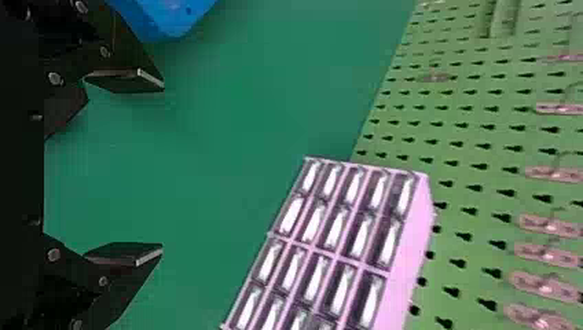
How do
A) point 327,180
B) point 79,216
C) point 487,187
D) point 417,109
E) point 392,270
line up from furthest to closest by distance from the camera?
point 417,109
point 487,187
point 327,180
point 392,270
point 79,216

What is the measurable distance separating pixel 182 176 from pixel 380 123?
0.53 m

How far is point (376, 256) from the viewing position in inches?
16.27

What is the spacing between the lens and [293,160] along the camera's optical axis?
55.2 centimetres

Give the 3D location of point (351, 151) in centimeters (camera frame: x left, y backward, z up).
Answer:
(-14.3, -73.1, 3.9)

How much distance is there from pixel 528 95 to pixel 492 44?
19.5 cm

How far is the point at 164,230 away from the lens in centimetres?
36.3

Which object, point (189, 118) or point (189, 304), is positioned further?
point (189, 304)

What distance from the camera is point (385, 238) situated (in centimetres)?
41.2

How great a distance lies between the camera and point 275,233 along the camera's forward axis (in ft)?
1.66

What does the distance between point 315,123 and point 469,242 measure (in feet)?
1.15

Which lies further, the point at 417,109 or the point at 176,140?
the point at 417,109

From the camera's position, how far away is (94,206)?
0.30 m

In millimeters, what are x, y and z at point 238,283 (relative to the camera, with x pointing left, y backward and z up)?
(88, -478, -188)

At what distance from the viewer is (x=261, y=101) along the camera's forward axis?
468mm

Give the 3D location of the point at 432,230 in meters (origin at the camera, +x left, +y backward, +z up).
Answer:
(-0.258, -0.547, -0.116)

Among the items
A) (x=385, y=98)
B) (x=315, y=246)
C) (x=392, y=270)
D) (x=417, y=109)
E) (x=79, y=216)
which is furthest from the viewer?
(x=385, y=98)

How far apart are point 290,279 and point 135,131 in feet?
0.97

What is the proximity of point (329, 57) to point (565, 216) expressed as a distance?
48.9 cm

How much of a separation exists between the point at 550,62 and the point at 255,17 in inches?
25.07

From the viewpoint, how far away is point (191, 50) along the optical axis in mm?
361

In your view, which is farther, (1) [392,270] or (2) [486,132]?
(2) [486,132]

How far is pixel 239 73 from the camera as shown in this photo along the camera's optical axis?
425mm
